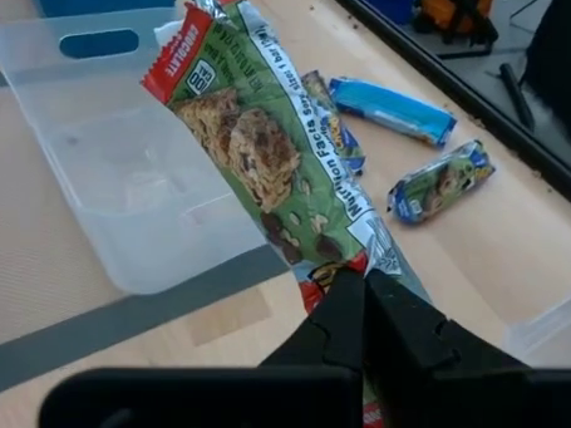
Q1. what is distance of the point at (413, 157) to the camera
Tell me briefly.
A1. The camera is separated from the point at (413, 157) by 36.9cm.

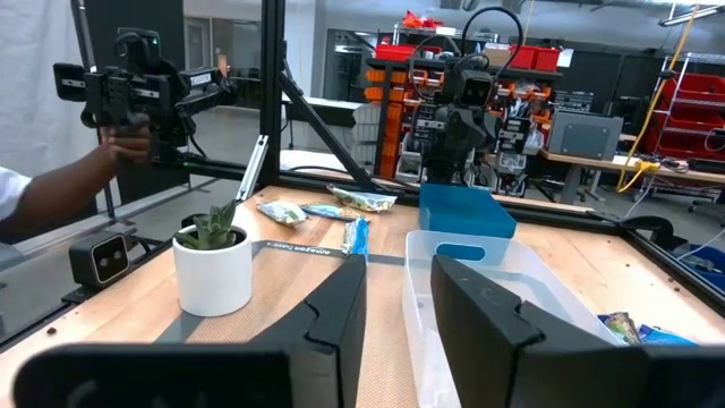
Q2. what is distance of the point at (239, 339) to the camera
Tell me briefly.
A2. The camera is separated from the point at (239, 339) by 34.1cm.

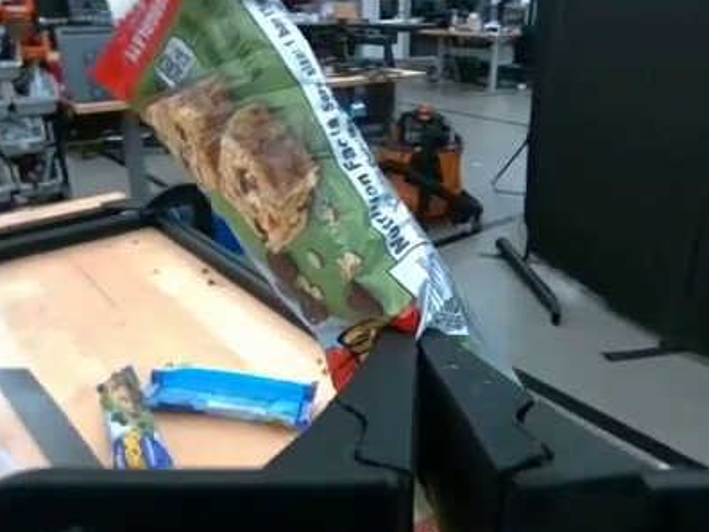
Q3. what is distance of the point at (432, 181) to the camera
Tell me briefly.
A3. The camera is separated from the point at (432, 181) by 302.3cm.

